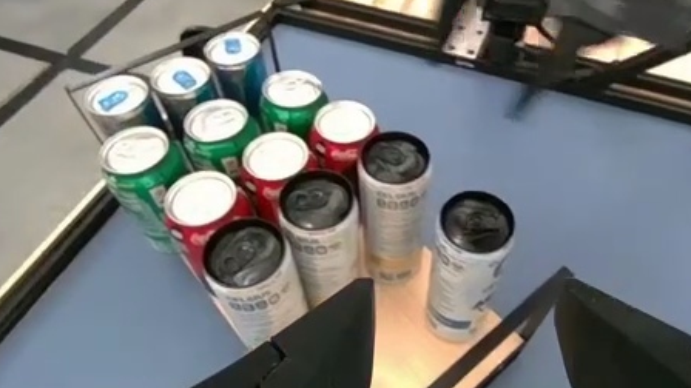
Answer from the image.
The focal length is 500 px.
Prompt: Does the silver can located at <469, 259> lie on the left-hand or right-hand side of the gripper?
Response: Right for the silver can located at <469, 259>.

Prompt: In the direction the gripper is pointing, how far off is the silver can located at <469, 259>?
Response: About 22.6 cm.

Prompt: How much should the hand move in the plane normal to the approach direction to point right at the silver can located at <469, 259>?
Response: It's 2.4 cm right and 9.6 cm down in the gripper's frame.

